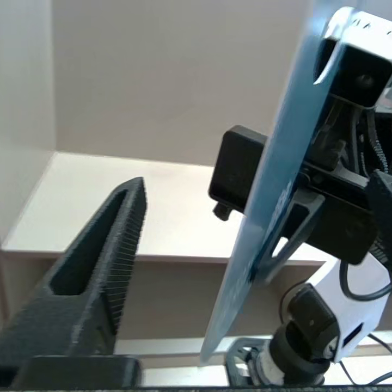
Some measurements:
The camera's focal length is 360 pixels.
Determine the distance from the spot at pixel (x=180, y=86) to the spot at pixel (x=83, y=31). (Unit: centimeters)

distance from the spot at pixel (x=180, y=86) to the spot at pixel (x=83, y=31) is roughly 26 centimeters

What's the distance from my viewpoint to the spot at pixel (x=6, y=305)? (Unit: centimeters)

The z-distance from the camera to the spot at pixel (x=6, y=305) is 70 centimeters.

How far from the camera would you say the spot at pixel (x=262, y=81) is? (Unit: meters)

The estimated depth of the spot at pixel (x=262, y=81) from the camera is 0.97 meters.

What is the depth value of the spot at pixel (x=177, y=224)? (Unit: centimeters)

The camera is separated from the spot at pixel (x=177, y=224) by 82 centimeters.

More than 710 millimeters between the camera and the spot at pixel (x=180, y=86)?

yes

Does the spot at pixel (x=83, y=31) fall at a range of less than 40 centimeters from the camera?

no

